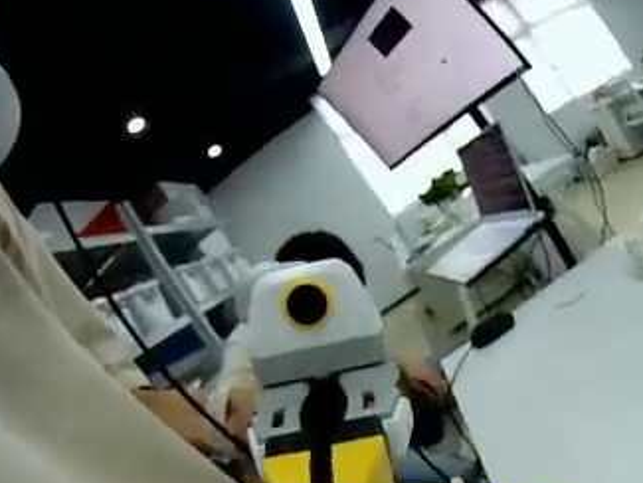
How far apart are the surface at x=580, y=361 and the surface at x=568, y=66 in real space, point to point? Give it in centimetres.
507.5 cm

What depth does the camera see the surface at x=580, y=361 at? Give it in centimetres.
48.5 cm

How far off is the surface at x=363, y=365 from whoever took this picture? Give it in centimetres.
22.3 cm

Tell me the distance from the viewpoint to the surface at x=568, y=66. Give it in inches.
163.9 in

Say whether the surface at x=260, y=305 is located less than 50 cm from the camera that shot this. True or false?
true

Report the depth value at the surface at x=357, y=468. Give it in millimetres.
131 mm

